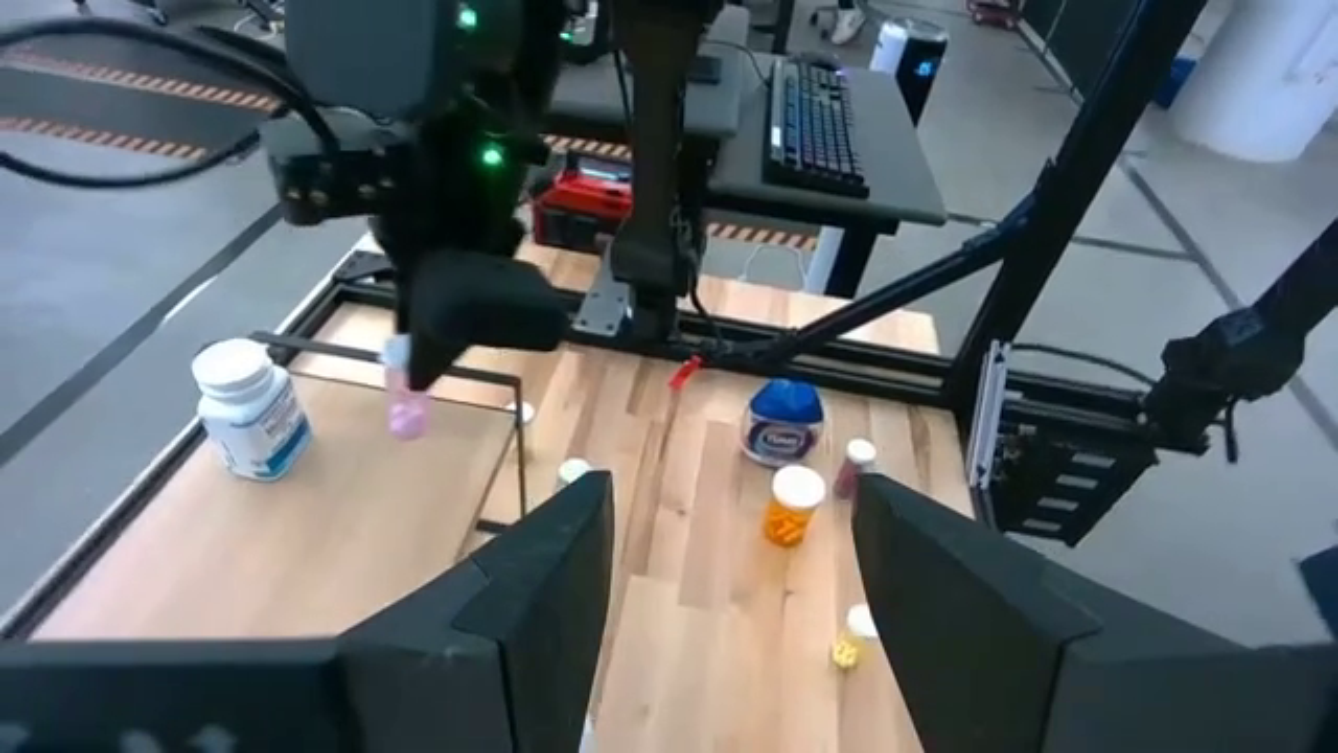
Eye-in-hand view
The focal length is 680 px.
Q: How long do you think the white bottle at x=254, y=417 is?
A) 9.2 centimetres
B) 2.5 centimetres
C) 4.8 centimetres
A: A
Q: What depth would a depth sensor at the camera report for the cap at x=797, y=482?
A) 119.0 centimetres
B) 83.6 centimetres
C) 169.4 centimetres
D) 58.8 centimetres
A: D
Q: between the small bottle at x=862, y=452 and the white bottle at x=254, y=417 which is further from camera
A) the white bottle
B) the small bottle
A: B
